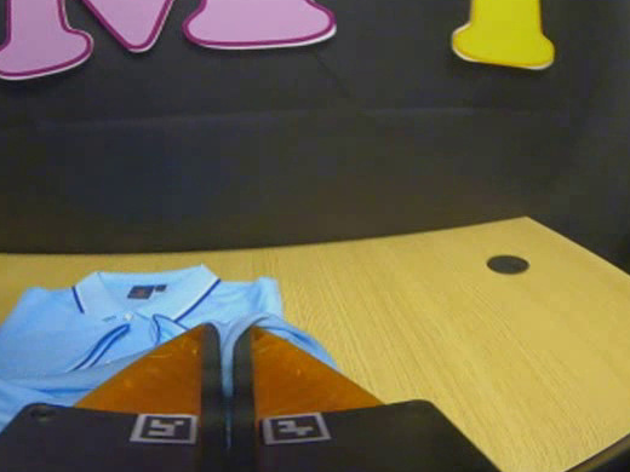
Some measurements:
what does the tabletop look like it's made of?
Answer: wood or wood-look laminate
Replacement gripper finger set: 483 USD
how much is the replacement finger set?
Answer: 483 USD
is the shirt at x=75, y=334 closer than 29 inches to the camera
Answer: Yes.
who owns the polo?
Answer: can't tell from the photo
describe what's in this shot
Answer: A gripper is pinching the fabric of a light blue collared shirt on a wood-grain table, with a black backdrop behind carrying pink and yellow cutout shapes.
